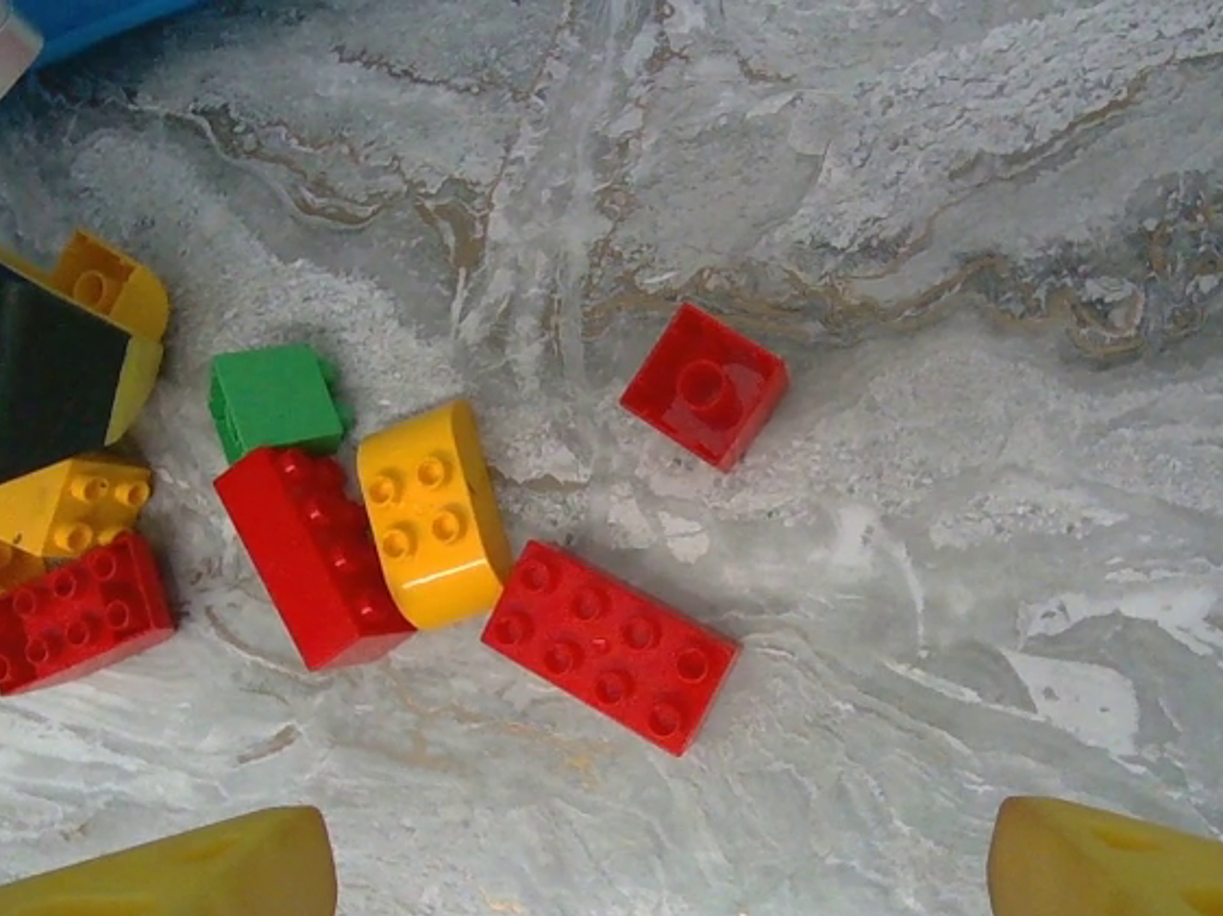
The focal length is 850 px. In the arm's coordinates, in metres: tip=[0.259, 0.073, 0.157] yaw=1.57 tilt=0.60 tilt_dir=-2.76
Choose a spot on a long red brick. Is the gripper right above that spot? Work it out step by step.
Long red brick: pixel (608, 647)
Where the gripper would land: (790, 709)
Offset right in the image ≈ -0.045 m
Offset up in the image ≈ 0.019 m
Image right, in the arm's axes = (cos(yaw), sin(yaw)) = (cos(1.57), sin(1.57)) = (0.001, 1.000)
Image up, in the arm's axes = (-sin(yaw), cos(yaw)) = (-1.000, 0.001)
Move = offset right × image right + offset up × image up = -0.045 × (0.001, 1.000) + 0.019 × (-1.000, 0.001) = (-0.019, -0.045) m
Goal = tip + move = (0.259, 0.073) + (-0.019, -0.045) = (0.240, 0.028) m
Distance to move = √((-0.019)² + (-0.045)²) = 0.049 m
Lined up (within 0.02 m)? 0.049 ≥ 0.02, so no
